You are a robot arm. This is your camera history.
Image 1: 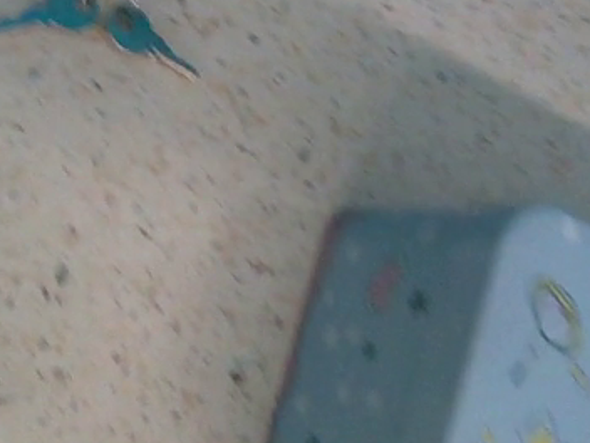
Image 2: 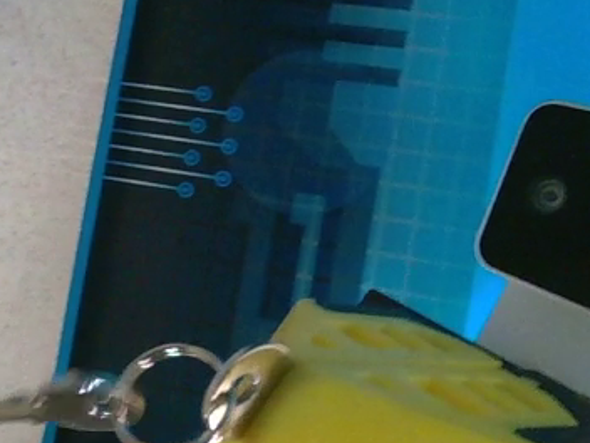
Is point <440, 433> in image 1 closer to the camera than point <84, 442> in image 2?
yes

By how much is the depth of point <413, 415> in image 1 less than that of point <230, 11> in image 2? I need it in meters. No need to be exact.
0.59

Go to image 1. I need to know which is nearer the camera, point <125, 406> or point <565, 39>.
point <125, 406>

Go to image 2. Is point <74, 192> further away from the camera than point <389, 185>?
no

